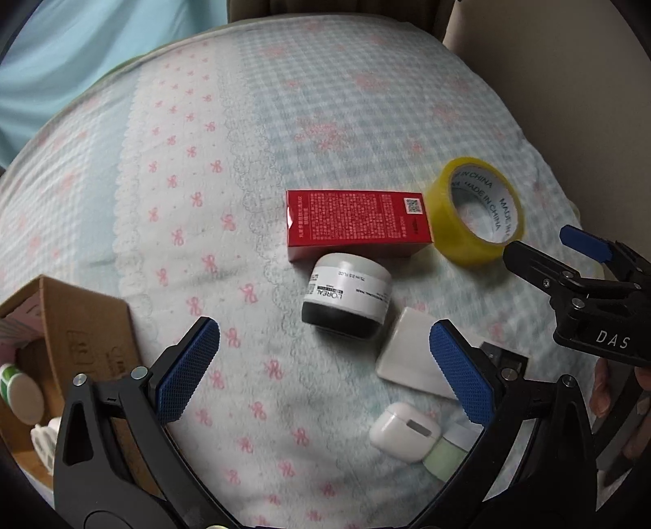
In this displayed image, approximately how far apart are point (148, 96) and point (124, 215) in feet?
0.684

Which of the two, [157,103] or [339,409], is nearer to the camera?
[339,409]

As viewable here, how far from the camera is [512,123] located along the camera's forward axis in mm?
278

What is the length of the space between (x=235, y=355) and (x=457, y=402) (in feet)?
0.622

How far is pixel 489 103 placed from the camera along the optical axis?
0.966 ft

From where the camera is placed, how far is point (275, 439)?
15.7 cm

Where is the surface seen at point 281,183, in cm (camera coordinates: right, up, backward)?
(-4.1, 6.6, -23.0)

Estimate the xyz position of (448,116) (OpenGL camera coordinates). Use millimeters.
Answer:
(167, 186, -278)

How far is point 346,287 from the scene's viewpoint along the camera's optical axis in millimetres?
153

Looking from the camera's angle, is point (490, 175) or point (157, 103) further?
point (157, 103)

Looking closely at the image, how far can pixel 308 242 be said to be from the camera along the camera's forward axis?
16.3 centimetres

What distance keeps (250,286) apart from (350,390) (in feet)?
0.375

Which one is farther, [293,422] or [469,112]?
[469,112]

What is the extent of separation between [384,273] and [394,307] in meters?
0.050

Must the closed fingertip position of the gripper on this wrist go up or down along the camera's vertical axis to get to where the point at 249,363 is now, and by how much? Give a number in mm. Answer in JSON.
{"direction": "down", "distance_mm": 51}

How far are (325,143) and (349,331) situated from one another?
0.191 m

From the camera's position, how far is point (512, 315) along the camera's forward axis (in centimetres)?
19.2

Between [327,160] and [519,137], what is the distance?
0.310 meters

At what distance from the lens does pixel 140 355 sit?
160mm

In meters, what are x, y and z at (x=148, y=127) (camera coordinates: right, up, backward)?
(-0.226, 0.161, -0.233)

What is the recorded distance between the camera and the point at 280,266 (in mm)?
204

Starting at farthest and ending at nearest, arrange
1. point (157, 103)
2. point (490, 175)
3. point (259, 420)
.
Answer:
point (157, 103), point (490, 175), point (259, 420)

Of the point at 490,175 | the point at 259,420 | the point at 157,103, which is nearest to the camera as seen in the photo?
the point at 259,420

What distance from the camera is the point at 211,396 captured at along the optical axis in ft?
0.545

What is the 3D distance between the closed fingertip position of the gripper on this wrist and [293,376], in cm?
7.9

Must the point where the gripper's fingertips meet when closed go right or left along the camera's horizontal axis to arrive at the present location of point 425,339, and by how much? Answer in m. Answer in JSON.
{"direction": "right", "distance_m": 0.078}

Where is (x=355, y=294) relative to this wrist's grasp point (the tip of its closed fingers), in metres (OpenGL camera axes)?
(0.018, 0.009, -0.022)
